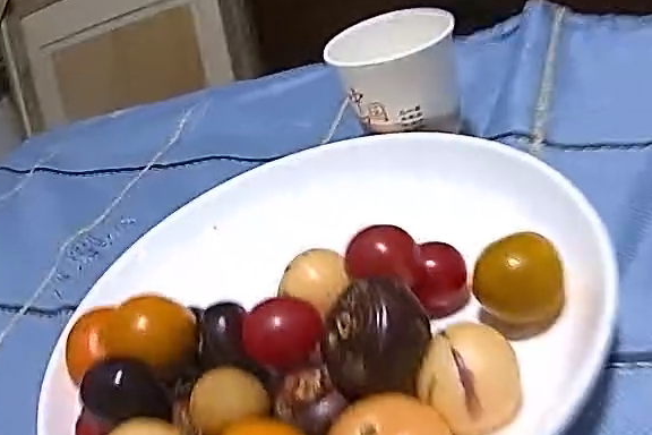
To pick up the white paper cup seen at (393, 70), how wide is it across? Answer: 6.2 cm
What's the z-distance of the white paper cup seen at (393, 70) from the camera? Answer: 34.4 cm
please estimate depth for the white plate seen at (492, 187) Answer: 33.0 cm
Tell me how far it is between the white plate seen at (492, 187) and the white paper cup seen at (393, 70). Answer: 8.0 cm
